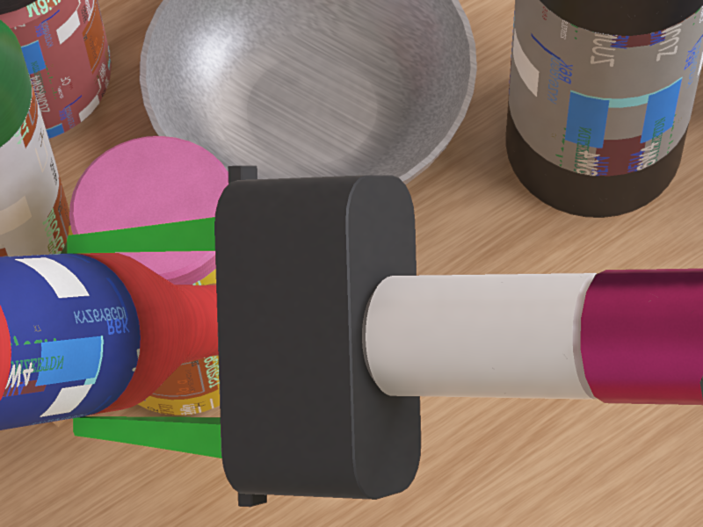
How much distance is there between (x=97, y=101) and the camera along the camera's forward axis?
1038 mm

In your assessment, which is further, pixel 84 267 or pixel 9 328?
pixel 84 267

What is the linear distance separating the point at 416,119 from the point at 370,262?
346 millimetres

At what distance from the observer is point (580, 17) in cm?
86.8

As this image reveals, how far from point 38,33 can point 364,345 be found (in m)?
0.343

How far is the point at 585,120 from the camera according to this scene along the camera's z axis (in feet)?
3.064

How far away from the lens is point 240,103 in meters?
1.041

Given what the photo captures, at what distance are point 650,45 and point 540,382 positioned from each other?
269mm

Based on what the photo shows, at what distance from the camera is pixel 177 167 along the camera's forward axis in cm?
87.1

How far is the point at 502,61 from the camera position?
3.456 feet

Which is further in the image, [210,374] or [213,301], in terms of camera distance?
[210,374]

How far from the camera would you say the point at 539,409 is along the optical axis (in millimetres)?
960

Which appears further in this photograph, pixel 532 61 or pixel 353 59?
pixel 353 59

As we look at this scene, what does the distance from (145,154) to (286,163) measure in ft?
0.519

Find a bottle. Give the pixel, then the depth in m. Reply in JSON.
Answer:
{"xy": [93, 334], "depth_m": 0.720}

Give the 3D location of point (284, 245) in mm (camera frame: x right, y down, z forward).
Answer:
(-22, -6, 686)

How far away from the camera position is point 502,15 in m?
1.067

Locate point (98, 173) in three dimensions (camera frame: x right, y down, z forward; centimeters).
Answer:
(-10.7, -3.8, 87.1)
